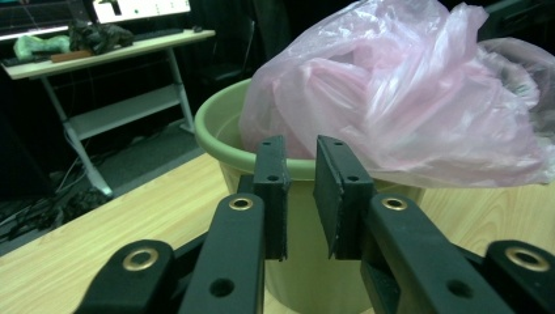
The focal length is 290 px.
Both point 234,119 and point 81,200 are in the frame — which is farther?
point 81,200

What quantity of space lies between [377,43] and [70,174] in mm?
2138

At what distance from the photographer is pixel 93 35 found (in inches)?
51.07

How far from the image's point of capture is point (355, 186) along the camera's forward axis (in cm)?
7.9

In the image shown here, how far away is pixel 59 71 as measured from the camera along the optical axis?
1239 mm

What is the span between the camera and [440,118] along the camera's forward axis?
162mm

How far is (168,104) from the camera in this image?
205.2 cm

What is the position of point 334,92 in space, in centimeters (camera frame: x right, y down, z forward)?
(3.3, -3.8, 16.7)

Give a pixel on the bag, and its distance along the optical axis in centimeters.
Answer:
[394, 98], 16.1 centimeters

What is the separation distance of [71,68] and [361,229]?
5.196 ft

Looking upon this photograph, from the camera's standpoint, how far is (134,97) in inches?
74.70

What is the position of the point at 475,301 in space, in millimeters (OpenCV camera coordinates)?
(32, 24, 46)

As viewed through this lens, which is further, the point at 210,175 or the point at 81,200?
the point at 81,200

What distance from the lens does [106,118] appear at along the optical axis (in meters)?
1.787

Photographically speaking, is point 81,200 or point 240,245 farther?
point 81,200

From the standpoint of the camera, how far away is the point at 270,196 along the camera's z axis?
3.23 inches

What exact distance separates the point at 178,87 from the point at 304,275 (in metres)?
2.018

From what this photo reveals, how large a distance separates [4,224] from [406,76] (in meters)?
2.016
